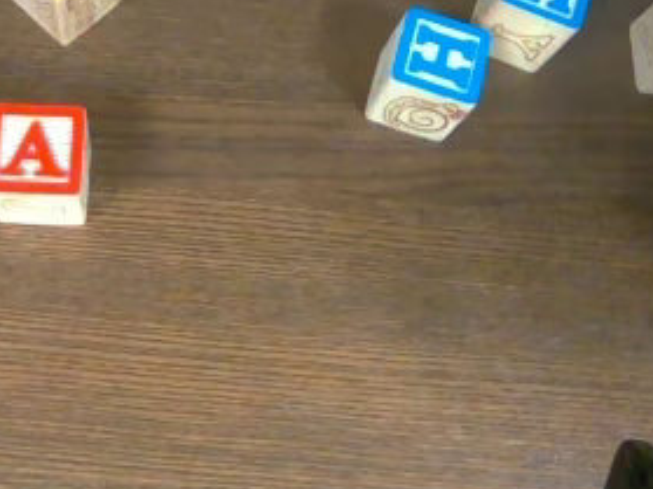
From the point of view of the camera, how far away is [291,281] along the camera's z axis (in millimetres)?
262

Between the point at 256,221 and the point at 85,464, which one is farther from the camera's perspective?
the point at 256,221

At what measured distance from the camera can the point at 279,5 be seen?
0.29 metres

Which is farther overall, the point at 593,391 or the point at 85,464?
the point at 593,391

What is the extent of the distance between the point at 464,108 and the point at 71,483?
0.18 metres

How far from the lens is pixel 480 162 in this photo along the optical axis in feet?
0.96

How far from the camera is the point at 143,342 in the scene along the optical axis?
0.801ft

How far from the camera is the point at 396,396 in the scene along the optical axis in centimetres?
26.0

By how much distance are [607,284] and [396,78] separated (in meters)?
0.11

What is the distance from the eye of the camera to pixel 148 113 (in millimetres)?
268

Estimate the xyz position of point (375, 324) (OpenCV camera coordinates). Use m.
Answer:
(0.015, 0.027, 0.265)

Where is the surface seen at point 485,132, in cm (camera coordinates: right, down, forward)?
(5.7, -4.2, 29.7)

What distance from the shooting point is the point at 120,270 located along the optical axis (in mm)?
249

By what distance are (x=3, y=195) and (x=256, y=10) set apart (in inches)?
4.94

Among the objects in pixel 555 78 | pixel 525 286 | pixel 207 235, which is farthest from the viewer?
pixel 555 78

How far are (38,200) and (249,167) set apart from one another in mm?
79

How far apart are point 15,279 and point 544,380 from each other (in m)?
0.18

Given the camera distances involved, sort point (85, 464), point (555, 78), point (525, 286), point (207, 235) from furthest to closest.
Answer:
1. point (555, 78)
2. point (525, 286)
3. point (207, 235)
4. point (85, 464)

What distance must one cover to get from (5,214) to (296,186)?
101 millimetres

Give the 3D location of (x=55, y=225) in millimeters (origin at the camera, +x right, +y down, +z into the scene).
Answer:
(-92, -6, 247)

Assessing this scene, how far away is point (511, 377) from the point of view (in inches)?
10.67

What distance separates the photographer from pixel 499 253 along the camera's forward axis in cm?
28.3

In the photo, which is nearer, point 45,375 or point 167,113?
point 45,375
